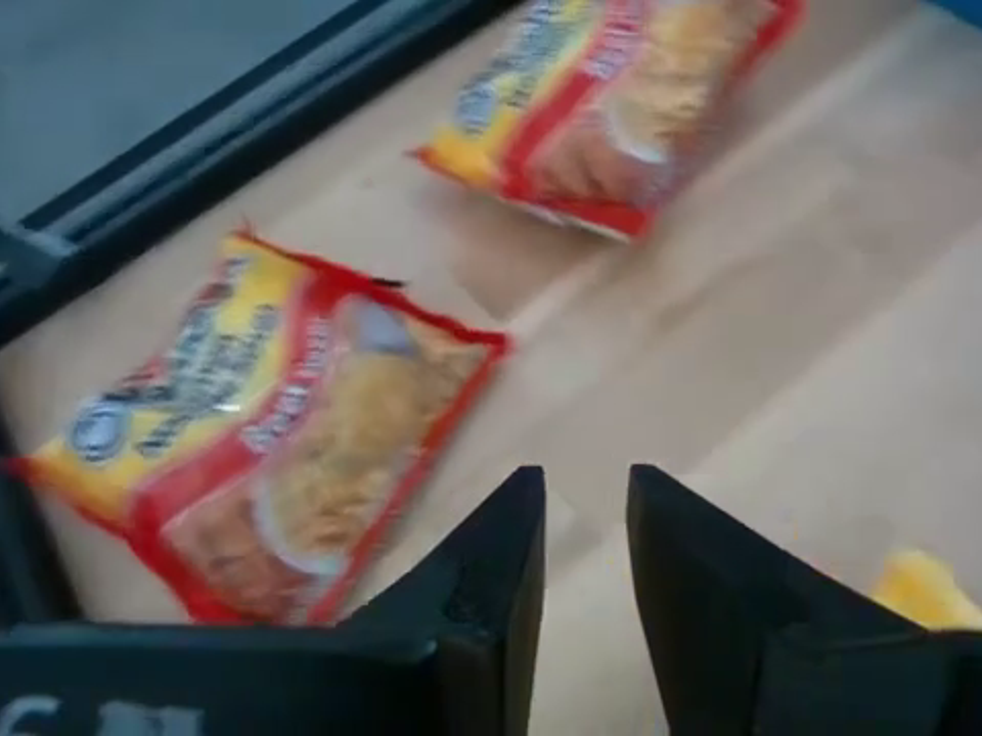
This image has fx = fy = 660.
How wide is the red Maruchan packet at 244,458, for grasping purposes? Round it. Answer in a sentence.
From the image, the width of the red Maruchan packet at 244,458 is estimated at 4 inches.
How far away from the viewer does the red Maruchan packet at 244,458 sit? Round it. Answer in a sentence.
The distance between the lens and the red Maruchan packet at 244,458 is 8 inches.
